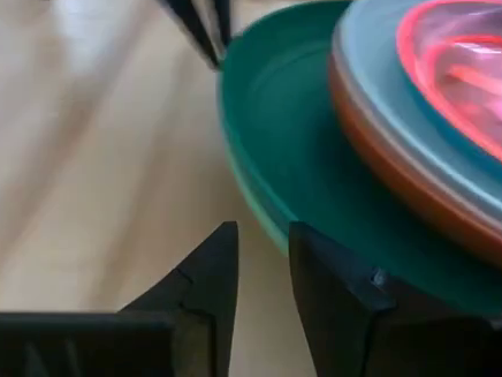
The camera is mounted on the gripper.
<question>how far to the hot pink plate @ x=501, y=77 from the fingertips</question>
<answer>0.147 m</answer>
